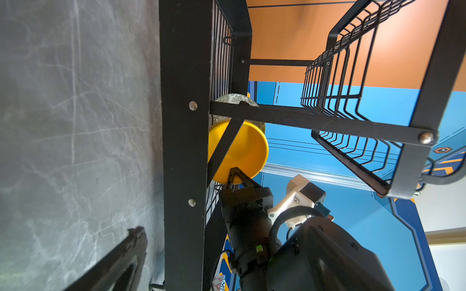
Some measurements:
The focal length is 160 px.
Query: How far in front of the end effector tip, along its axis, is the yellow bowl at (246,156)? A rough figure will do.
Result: Roughly 0.19 m.
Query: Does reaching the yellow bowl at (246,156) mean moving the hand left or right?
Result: Right.
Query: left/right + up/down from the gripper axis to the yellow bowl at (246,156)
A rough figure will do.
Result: 0.04 m to the right, 0.06 m down.
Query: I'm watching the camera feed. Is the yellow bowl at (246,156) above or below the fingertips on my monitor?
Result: Above.
